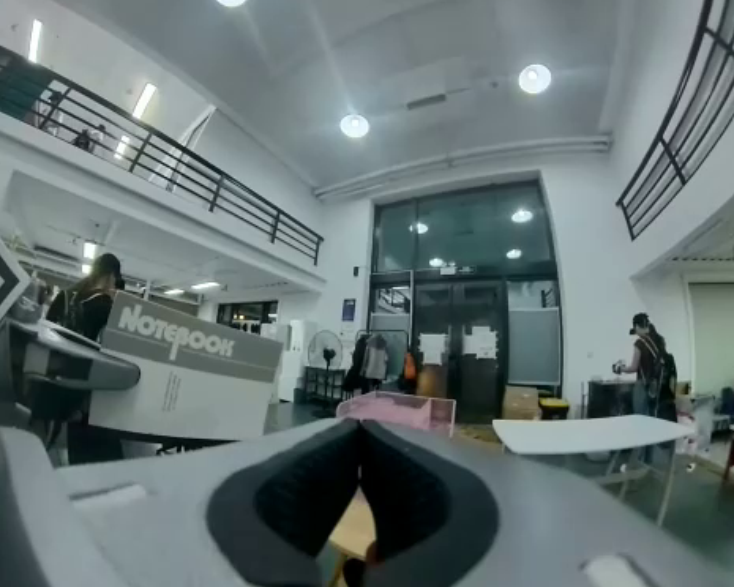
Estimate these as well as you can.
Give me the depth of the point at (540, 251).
It's about 12.1 ft away.
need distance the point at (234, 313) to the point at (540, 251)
26.0 ft
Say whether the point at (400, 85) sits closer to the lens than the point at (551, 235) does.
Yes
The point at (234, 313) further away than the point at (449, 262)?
Yes
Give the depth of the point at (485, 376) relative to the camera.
The depth is 11.8 ft.
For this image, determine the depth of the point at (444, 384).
I'd estimate 12.6 ft.
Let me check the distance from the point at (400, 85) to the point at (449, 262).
The distance is about 10.4 ft.
